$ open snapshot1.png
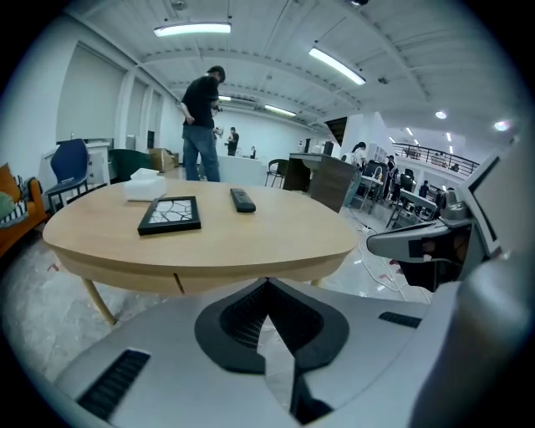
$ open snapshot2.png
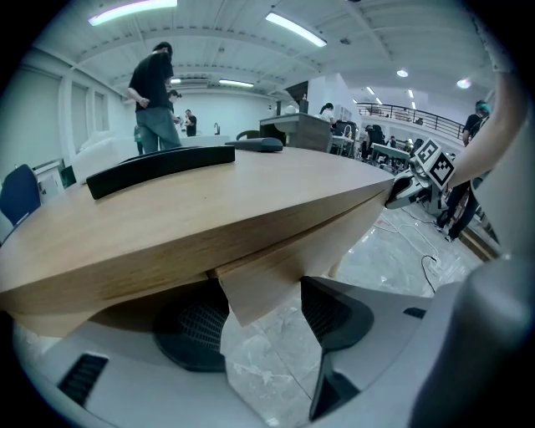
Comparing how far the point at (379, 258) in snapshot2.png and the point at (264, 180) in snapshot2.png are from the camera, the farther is the point at (379, 258) in snapshot2.png.
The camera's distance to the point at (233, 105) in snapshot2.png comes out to 163.9 inches.
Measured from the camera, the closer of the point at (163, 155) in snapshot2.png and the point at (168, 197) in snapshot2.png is the point at (168, 197) in snapshot2.png.
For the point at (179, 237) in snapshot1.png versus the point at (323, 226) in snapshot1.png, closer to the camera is the point at (179, 237) in snapshot1.png.
